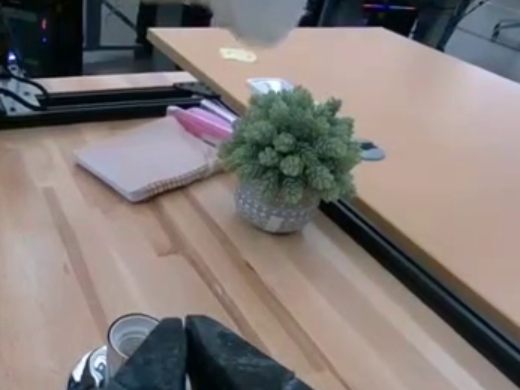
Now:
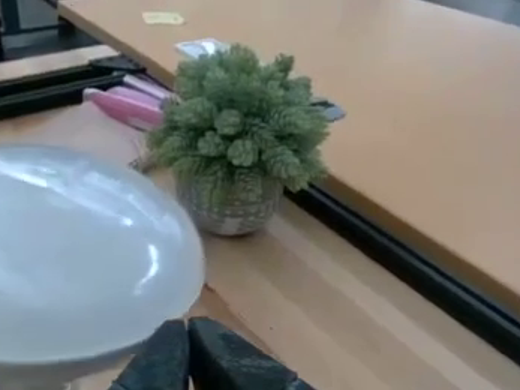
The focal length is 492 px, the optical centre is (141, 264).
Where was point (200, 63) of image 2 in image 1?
[268, 96]
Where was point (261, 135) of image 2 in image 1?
[307, 155]
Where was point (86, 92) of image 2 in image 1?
[169, 108]
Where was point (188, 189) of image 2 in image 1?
[245, 190]
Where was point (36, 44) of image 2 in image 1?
[112, 61]
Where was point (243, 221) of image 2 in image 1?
[285, 221]
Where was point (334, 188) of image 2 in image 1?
[365, 212]
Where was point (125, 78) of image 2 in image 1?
[202, 101]
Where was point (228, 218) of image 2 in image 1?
[273, 217]
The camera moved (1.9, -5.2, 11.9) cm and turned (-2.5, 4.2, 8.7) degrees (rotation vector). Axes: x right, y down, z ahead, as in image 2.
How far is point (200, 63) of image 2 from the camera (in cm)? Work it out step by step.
Same point in image 1: (268, 96)
Lens distortion: small
Without the rotation = (268, 96) rotated by (2.5, -4.2, -8.7) degrees = (204, 60)
Disparity in x = 204 - 200 = 4 px, too small to triangulate
Depth ~ 37.8 cm
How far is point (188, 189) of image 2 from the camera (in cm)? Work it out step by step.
Same point in image 1: (245, 190)
Lens distortion: small
Without the rotation = (245, 190) rotated by (2.5, -4.2, -8.7) degrees = (195, 157)
Disparity in y = 157 - 189 = -32 px
Pixels from centre = 157 - 264 = -107 px
Depth = (focal length * move down - pixels from centre * move ahead) / disparity = (492 * (-5.2) - (-107) * 11.9) / (-32) = (-2558.4 - (-1273.3)) / (-32) = -1285.1 / (-32) = 40.2 cm
